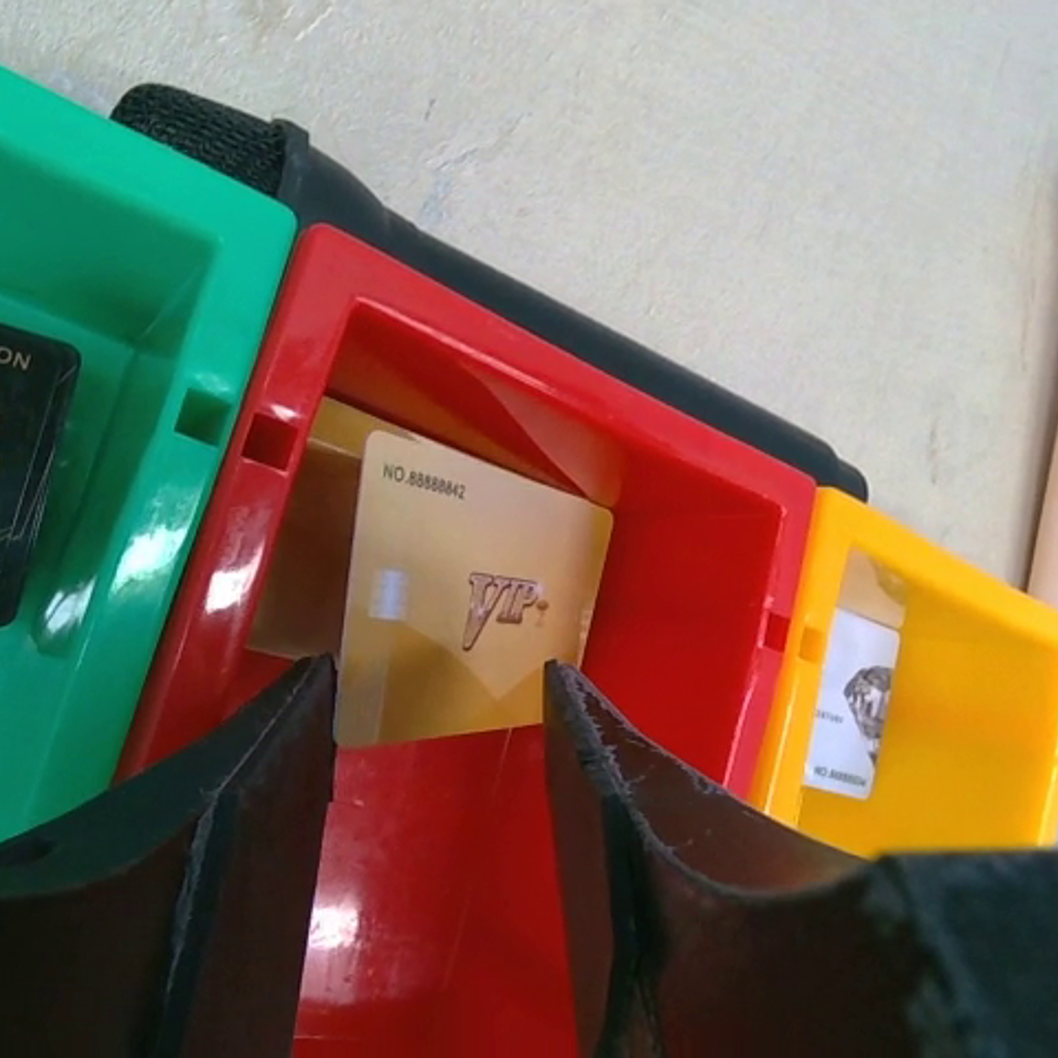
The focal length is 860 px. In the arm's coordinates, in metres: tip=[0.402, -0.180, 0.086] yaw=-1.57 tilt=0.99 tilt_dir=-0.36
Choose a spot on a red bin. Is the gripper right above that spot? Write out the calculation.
Red bin: at (437, 957)
Where the gripper would land: (406, 671)
Offset right in the image: about 0.035 m
Offset up in the image: about -0.079 m
Image right, in the arm's axes = (cos(yaw), sin(yaw)) = (cos(-1.57), sin(-1.57)) = (0.001, -1.000)
Image up, in the arm's axes = (-sin(yaw), cos(yaw)) = (1.000, 0.001)
Move = offset right * image right + offset up * image up = 0.035 * (0.001, -1.000) + (-0.079) * (1.000, 0.001) = (-0.079, -0.035) m
Target = tip + move = (0.402, -0.180) + (-0.079, -0.035) = (0.323, -0.215) m
Distance to move = sqrt((-0.079)^2 + (-0.035)^2) = 0.086 m
Lined up (within 0.02 m)? 0.086 >= 0.02, so no
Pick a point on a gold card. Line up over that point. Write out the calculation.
Gold card: at (477, 560)
Where the gripper would land: (406, 671)
Offset right in the image: about 0.018 m
Offset up in the image: about 0.021 m
Image right, in the arm's axes = (cos(yaw), sin(yaw)) = (cos(-1.57), sin(-1.57)) = (0.001, -1.000)
Image up, in the arm's axes = (-sin(yaw), cos(yaw)) = (1.000, 0.001)
Move = offset right * image right + offset up * image up = 0.018 * (0.001, -1.000) + 0.021 * (1.000, 0.001) = (0.021, -0.018) m
Target = tip + move = (0.402, -0.180) + (0.021, -0.018) = (0.423, -0.198) m
Distance to move = sqrt(0.021^2 + (-0.018)^2) = 0.028 m
Lined up before moving (within 0.02 m)? 0.028 >= 0.02, so no
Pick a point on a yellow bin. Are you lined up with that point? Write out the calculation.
Yellow bin: at (990, 662)
Where the gripper would land: (406, 671)
Offset right in the image: about 0.187 m
Offset up in the image: about -0.005 m
Image right, in the arm's axes = (cos(yaw), sin(yaw)) = (cos(-1.57), sin(-1.57)) = (0.001, -1.000)
Image up, in the arm's axes = (-sin(yaw), cos(yaw)) = (1.000, 0.001)
Move = offset right * image right + offset up * image up = 0.187 * (0.001, -1.000) + (-0.005) * (1.000, 0.001) = (-0.005, -0.187) m
Target = tip + move = (0.402, -0.180) + (-0.005, -0.187) = (0.397, -0.367) m
Distance to move = sqrt((-0.005)^2 + (-0.187)^2) = 0.187 m
Lined up (within 0.02 m)? 0.187 >= 0.02, so no
